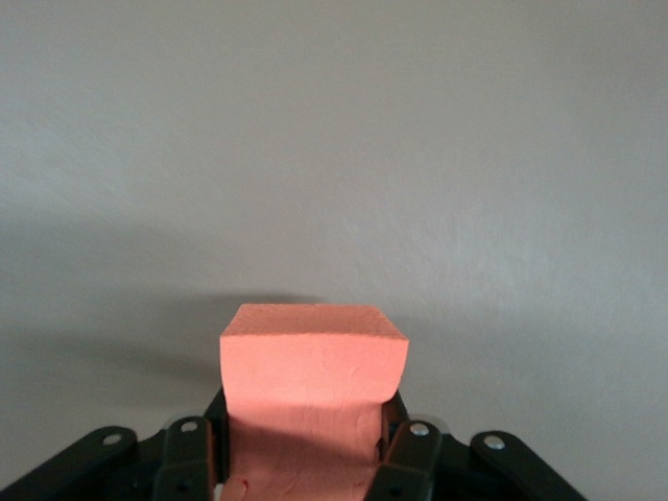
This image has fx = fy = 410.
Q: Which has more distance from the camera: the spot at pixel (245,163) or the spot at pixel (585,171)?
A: The more distant is the spot at pixel (585,171).
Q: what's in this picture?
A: A black two-fingered gripper holds a salmon-pink block in front of a plain grey surface with soft shadows.
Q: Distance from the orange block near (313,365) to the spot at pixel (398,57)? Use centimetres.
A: ~19.1 centimetres
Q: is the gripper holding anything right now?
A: Yes, it has a salmon-pink block between its black fingers.
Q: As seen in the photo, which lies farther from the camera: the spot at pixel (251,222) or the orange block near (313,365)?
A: It would be the spot at pixel (251,222).
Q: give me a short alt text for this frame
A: Pinkish block in a black gripper
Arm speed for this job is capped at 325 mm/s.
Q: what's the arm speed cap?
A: 325 mm/s
